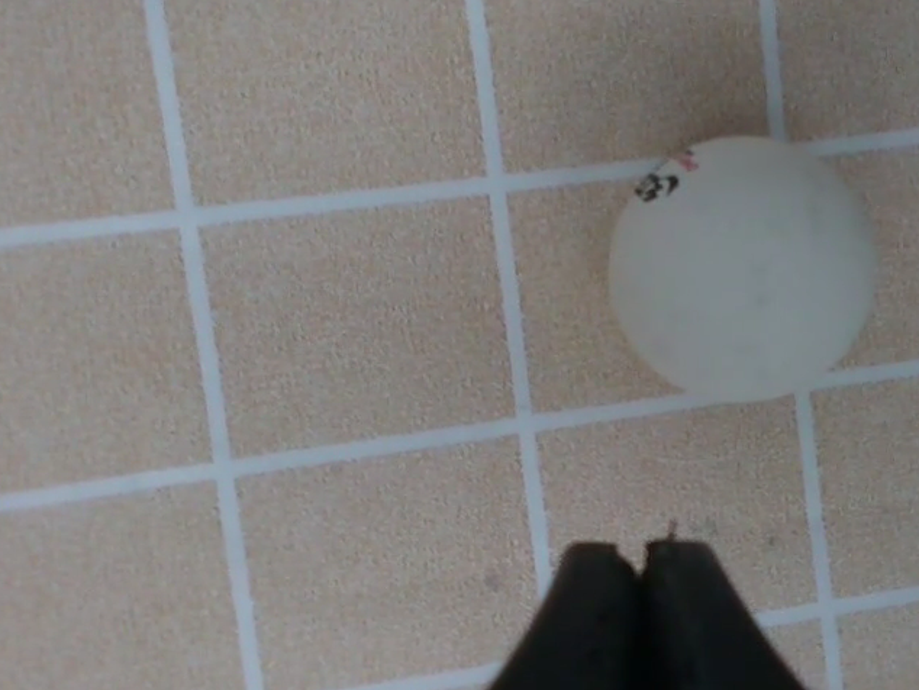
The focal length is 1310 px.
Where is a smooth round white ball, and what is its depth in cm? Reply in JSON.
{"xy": [744, 245], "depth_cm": 17.8}
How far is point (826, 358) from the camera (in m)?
0.19
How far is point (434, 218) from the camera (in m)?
0.20
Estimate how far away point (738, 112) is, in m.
0.21
